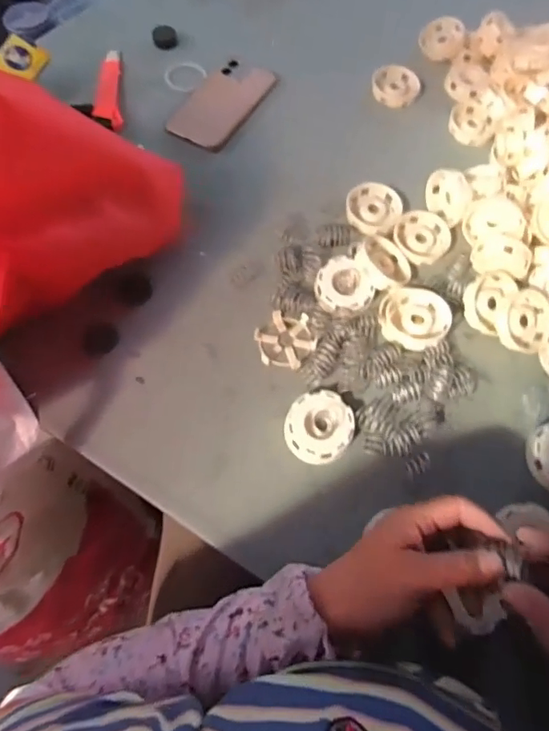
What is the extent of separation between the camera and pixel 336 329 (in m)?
0.544

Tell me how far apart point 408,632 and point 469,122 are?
631 millimetres

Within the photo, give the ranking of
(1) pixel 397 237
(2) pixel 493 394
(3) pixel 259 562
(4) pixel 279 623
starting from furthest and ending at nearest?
1. (1) pixel 397 237
2. (2) pixel 493 394
3. (3) pixel 259 562
4. (4) pixel 279 623

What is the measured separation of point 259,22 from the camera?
2.479 feet

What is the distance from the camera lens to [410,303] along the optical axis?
1.828 feet

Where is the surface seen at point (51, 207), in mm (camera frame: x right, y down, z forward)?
(-176, -130, 436)

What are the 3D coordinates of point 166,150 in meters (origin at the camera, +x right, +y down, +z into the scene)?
(-0.133, -0.275, 0.655)

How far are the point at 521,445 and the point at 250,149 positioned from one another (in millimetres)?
485

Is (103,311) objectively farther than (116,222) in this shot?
Yes

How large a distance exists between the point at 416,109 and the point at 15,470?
659mm

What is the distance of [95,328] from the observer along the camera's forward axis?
1.844 ft

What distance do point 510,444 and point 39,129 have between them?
0.504 meters

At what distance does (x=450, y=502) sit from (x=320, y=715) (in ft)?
0.532

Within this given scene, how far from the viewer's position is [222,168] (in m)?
0.648

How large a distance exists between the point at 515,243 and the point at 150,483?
45.6cm

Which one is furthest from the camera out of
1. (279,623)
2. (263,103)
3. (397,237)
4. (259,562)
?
(263,103)

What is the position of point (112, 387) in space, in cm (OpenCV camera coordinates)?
(-15.5, 1.8, 54.3)

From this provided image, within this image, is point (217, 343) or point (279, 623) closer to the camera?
point (279, 623)

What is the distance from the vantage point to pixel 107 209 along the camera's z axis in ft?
1.573

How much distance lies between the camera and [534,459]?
19.32 inches

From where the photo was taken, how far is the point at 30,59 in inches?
24.87

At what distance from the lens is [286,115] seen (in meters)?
0.673

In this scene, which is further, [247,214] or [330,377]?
[247,214]
